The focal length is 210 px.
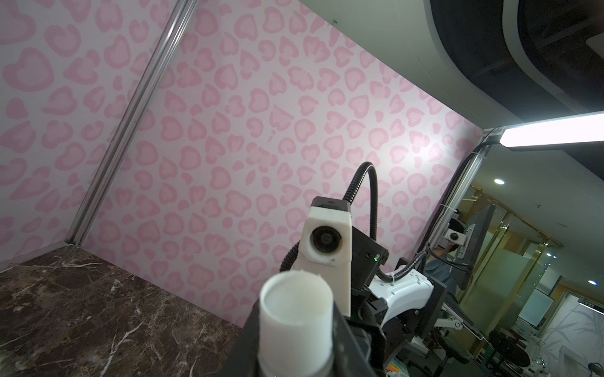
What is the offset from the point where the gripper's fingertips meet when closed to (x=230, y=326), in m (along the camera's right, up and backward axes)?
(-0.193, -0.346, -0.556)

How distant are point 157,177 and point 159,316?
37.2 cm

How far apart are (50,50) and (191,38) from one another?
337 millimetres

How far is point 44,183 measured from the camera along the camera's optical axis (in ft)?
1.606

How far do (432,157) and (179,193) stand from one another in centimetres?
86.3

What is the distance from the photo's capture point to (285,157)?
0.703 metres

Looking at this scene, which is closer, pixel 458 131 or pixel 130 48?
pixel 130 48

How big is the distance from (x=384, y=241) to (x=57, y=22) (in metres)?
0.958

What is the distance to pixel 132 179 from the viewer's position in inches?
25.96

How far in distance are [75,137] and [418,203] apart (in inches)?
39.82

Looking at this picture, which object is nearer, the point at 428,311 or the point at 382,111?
the point at 428,311

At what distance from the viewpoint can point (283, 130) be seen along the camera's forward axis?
0.693 meters

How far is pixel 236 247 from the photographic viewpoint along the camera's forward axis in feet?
2.347

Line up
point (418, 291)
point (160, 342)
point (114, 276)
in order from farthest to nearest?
point (114, 276)
point (160, 342)
point (418, 291)

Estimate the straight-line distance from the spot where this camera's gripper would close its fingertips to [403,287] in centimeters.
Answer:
32.0

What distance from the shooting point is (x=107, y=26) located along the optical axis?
0.457m

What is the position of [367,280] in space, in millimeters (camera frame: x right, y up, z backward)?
(80, -93, -229)

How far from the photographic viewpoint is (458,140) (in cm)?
73.5

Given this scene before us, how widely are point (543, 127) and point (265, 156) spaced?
75.9 centimetres

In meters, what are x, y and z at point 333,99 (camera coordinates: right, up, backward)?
(0.130, 0.276, -0.700)

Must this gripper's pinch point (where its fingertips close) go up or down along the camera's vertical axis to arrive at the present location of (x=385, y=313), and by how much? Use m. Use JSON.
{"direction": "down", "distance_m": 0.110}

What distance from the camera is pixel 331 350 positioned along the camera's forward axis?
68mm

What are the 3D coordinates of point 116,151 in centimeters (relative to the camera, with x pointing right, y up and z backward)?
(-52.0, 10.0, -62.2)

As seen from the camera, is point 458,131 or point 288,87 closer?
point 288,87

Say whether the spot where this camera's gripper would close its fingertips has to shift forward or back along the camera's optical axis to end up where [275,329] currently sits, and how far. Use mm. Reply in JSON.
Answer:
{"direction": "back", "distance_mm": 29}

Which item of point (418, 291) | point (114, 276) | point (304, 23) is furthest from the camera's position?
point (304, 23)

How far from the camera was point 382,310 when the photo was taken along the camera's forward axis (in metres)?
0.281
